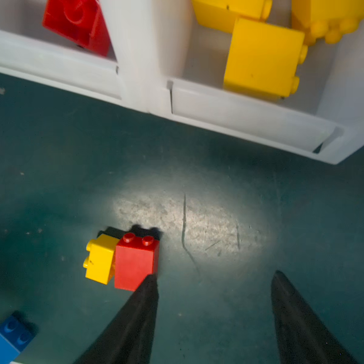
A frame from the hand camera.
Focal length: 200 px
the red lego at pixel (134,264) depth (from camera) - 17 centimetres.
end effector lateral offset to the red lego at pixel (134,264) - 6 centimetres to the left.
